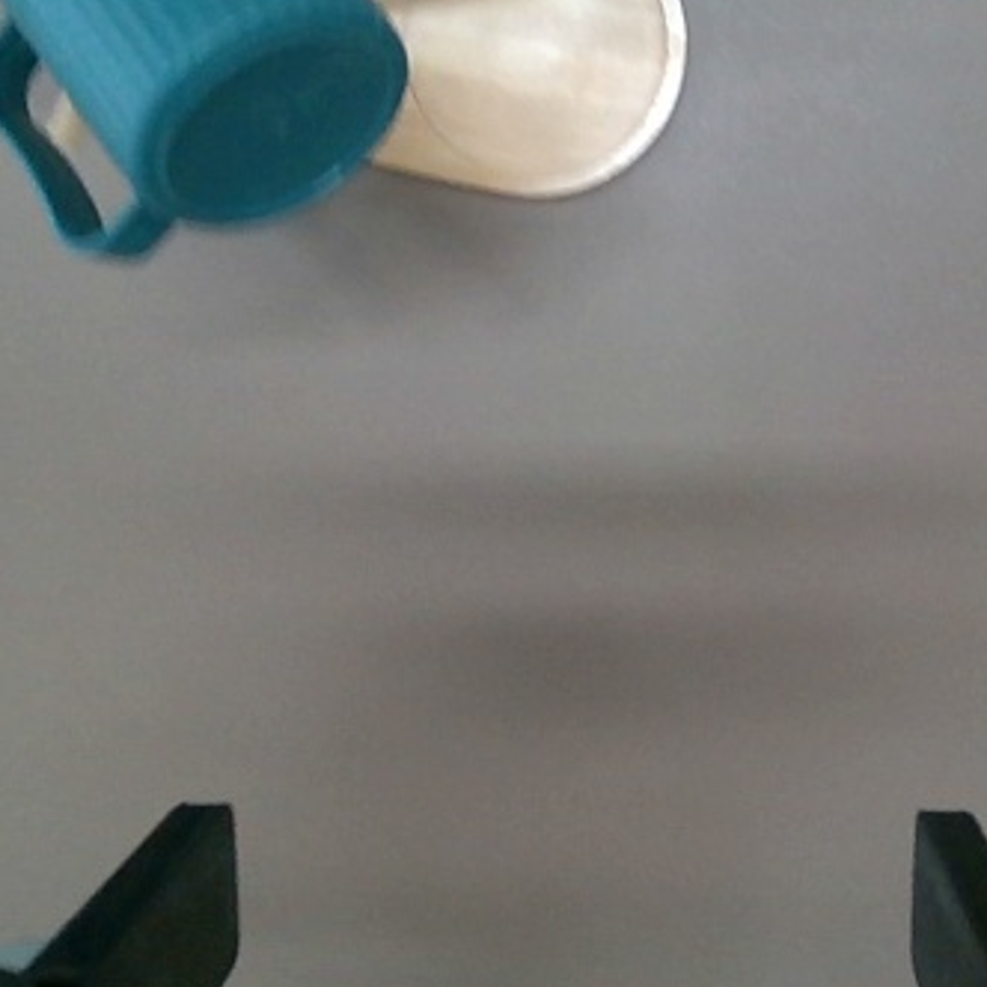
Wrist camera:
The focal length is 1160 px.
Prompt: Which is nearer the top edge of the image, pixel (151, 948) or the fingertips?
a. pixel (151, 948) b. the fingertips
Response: b. the fingertips

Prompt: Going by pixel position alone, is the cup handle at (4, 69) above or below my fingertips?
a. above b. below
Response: a. above

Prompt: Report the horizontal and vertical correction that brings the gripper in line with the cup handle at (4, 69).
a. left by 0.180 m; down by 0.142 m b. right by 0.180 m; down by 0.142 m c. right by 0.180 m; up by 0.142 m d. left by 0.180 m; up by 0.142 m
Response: d. left by 0.180 m; up by 0.142 m

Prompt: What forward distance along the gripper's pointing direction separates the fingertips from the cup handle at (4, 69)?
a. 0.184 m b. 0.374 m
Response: a. 0.184 m

